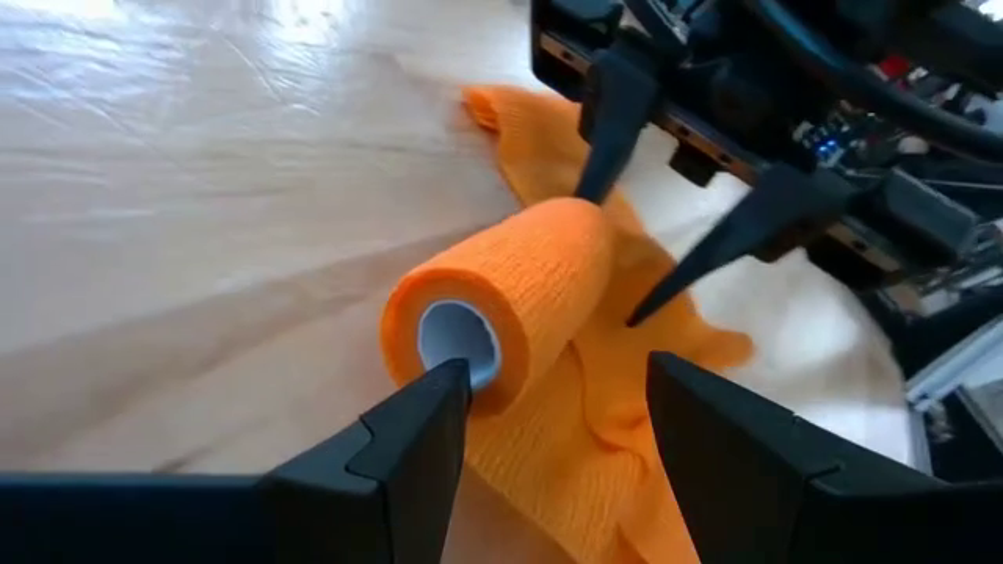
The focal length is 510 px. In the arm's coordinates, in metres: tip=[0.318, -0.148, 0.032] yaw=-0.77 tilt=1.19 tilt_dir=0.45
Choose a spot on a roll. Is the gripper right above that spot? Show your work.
Roll: at (517, 282)
Where the gripper would land: (532, 385)
Gap right in the image ≈ -0.010 m
Gap up in the image ≈ 0.020 m
Image right, in the arm's axes = (cos(yaw), sin(yaw)) = (cos(-0.77), sin(-0.77)) = (0.718, -0.696)
Image up, in the arm's axes = (-sin(yaw), cos(yaw)) = (0.696, 0.718)
Move = gap right * image right + gap up * image up = -0.010 * (0.718, -0.696) + 0.020 * (0.696, 0.718) = (0.007, 0.021) m
New position = tip + move = (0.318, -0.148) + (0.007, 0.021) = (0.325, -0.127) m
Length of the move = sqrt(0.007^2 + 0.021^2) = 0.022 m
Lined up (within 0.02 m)? 0.022 >= 0.02, so no
